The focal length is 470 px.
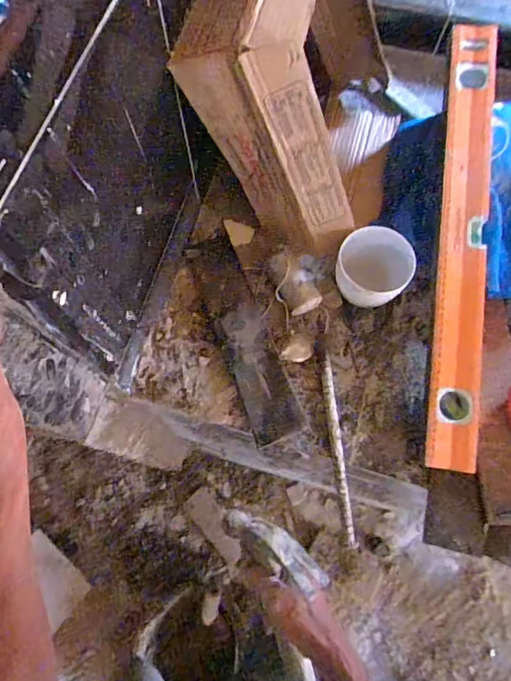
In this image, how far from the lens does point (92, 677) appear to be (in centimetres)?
119.8

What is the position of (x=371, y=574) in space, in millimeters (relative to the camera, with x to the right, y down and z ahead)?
(296, 596, 1263)

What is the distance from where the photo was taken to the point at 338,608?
125.5cm

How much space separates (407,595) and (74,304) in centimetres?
126.1

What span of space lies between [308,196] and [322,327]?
0.18m

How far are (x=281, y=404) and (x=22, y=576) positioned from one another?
37.4 centimetres

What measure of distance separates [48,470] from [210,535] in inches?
19.38

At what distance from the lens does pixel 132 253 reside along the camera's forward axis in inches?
19.38

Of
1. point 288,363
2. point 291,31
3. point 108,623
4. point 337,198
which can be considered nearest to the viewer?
point 291,31

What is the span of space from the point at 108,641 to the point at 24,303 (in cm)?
122.4

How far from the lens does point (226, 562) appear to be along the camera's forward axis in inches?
50.45

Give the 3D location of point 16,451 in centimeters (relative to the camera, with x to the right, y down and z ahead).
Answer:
(-14.4, 6.6, 27.7)

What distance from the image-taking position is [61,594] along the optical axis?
1.20m

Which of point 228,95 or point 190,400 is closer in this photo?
point 228,95

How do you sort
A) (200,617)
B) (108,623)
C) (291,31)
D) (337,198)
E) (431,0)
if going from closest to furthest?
(291,31)
(337,198)
(431,0)
(200,617)
(108,623)

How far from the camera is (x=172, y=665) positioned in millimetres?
1101

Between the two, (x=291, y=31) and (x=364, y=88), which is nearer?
(x=291, y=31)

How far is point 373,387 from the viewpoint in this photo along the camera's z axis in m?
0.63

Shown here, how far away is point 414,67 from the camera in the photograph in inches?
31.51

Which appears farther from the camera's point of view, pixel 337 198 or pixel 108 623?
pixel 108 623

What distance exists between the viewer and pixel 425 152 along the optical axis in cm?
64.8

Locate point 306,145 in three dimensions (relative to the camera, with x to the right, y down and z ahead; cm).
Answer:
(5.5, -21.3, 49.7)

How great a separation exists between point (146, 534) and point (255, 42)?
3.984 ft
